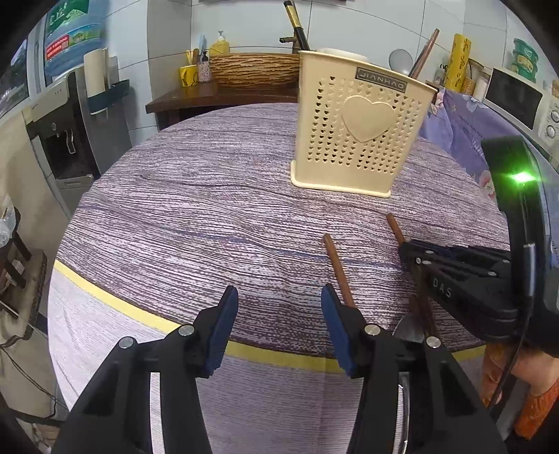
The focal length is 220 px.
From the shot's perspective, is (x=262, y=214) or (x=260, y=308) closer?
(x=260, y=308)

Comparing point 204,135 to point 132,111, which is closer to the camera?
point 204,135

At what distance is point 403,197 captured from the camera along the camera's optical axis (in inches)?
10.01

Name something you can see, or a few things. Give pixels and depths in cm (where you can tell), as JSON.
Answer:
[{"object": "water dispenser", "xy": [66, 132]}, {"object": "purple woven cloth", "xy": [210, 209], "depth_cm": 20.9}, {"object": "wooden sink stand", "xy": [223, 94], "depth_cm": 58.5}, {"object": "cream plastic utensil holder", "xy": [359, 128], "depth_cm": 18.5}, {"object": "microwave", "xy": [519, 101]}]

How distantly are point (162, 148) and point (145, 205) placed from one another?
0.149m

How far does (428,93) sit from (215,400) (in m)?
0.315

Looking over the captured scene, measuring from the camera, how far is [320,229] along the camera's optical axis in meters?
0.206

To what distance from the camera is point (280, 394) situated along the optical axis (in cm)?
11.1

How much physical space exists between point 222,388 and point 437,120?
935 mm

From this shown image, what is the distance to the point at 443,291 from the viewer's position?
0.097m

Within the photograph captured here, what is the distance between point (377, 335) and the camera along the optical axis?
7.1 centimetres

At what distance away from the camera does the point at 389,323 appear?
0.146 meters

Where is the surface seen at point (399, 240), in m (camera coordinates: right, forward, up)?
(0.126, 0.202, -0.006)

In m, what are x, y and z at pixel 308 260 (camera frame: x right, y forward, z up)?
(0.025, 0.183, -0.022)

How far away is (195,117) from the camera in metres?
0.405

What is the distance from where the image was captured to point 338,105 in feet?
0.559

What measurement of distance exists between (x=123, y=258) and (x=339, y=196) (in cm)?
24.3

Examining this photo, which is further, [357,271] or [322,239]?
[322,239]
